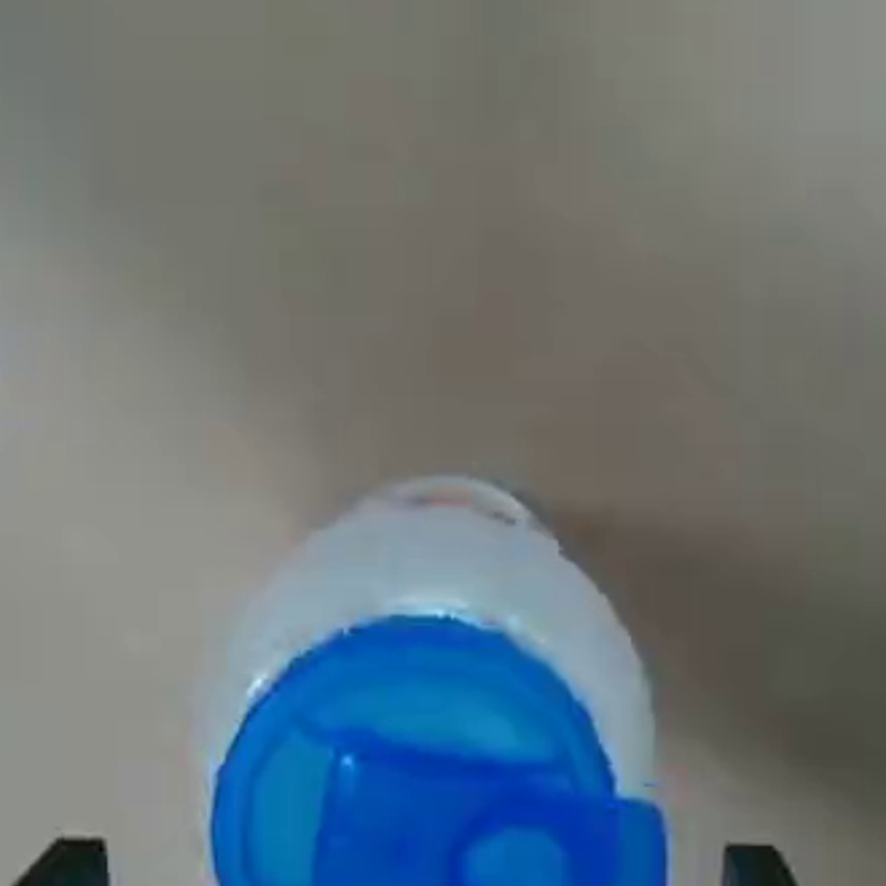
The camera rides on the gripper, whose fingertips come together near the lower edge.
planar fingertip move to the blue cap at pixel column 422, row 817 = 0.1 cm to the right, then 1.1 cm up
